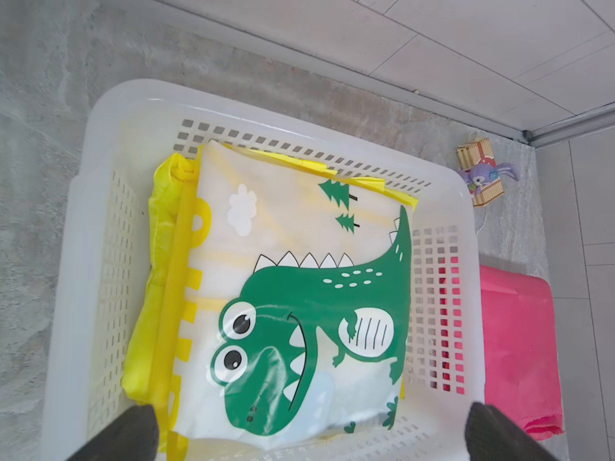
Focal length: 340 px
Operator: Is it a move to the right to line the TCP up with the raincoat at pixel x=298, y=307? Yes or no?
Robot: no
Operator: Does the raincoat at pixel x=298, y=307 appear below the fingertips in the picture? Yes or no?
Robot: no
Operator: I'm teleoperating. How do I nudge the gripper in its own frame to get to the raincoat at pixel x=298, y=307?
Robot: 14 mm to the left / 79 mm down / 134 mm forward
